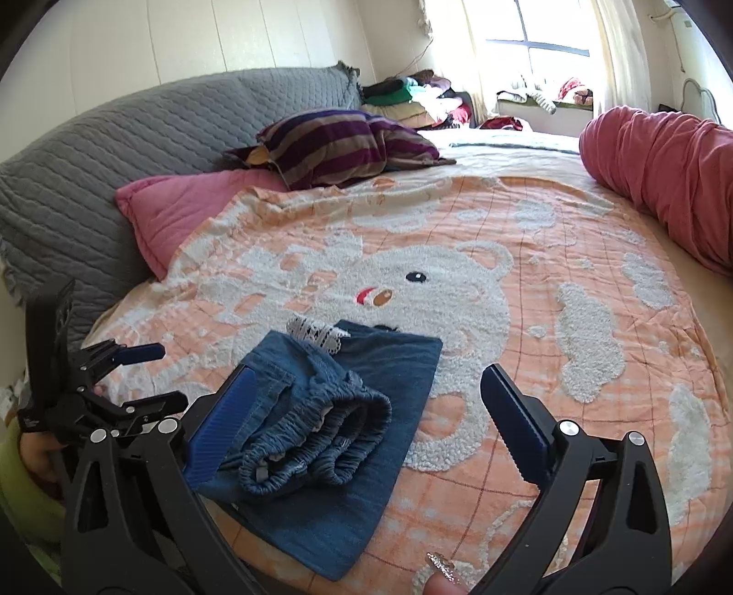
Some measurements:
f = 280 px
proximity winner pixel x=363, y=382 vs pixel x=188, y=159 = pixel x=363, y=382
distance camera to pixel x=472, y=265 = 39 centimetres
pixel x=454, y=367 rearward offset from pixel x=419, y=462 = 7 centimetres
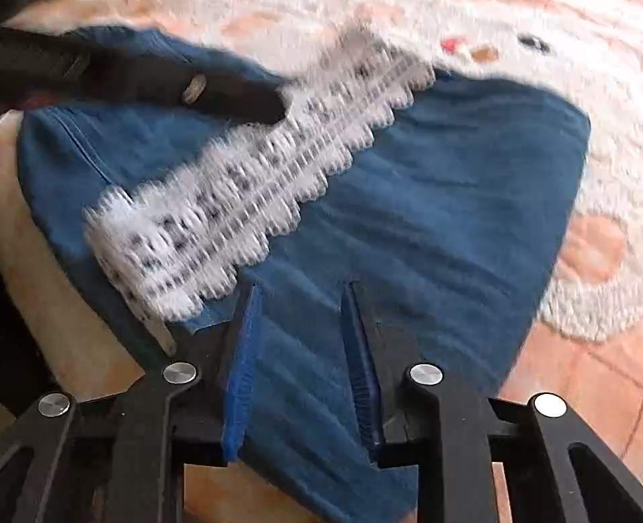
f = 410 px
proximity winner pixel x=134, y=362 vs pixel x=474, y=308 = pixel x=474, y=308
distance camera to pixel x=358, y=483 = 13 centimetres
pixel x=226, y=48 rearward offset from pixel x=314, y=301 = 15 centimetres
